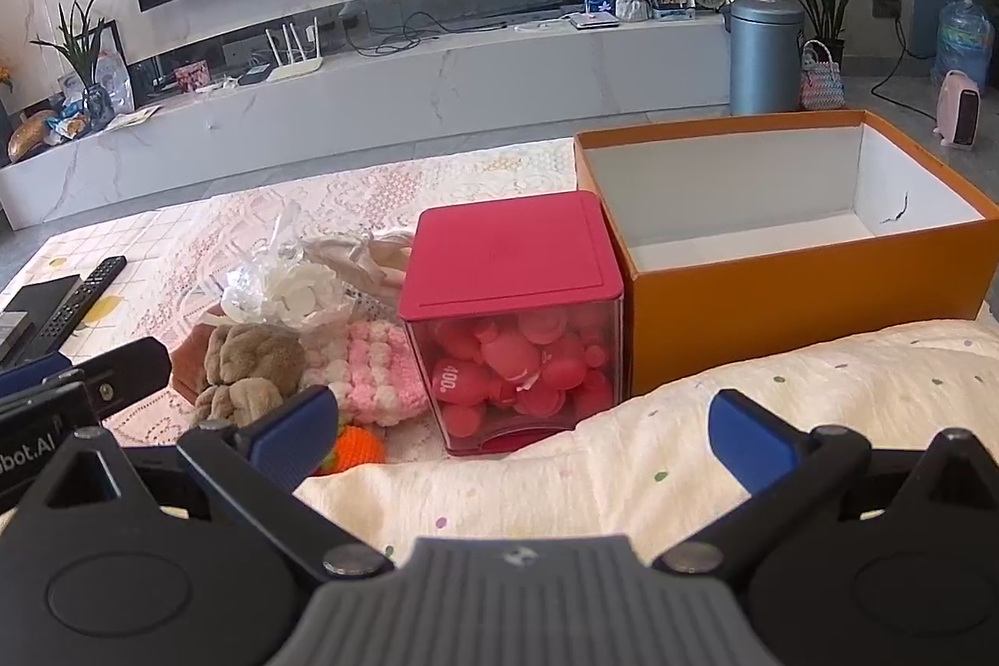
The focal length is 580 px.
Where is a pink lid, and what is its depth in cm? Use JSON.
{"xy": [532, 252], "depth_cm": 32.8}
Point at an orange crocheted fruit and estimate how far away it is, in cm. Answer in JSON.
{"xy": [361, 447], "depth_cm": 31.7}
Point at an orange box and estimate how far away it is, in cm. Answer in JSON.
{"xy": [763, 234], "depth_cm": 51.4}
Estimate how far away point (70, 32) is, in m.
1.60
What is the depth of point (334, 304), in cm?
35.2
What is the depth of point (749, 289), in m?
0.30
